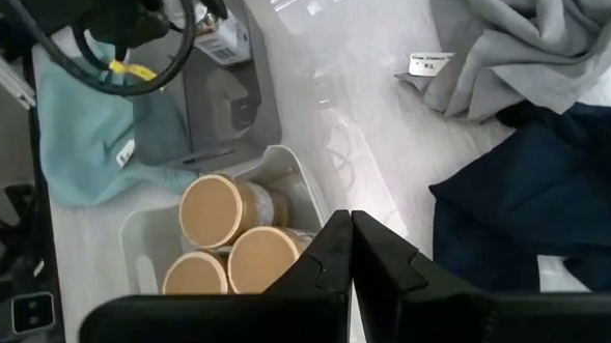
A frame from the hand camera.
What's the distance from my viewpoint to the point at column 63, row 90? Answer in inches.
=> I'd estimate 16.6in.
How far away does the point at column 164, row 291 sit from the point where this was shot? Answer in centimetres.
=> The point at column 164, row 291 sits about 27.0cm away.
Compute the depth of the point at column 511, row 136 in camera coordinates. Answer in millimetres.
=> Somewhere near 290mm.
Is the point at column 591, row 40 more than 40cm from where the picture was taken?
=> No
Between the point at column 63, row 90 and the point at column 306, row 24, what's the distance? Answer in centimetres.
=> That's roughly 30.9cm.
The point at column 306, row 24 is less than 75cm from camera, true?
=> Yes
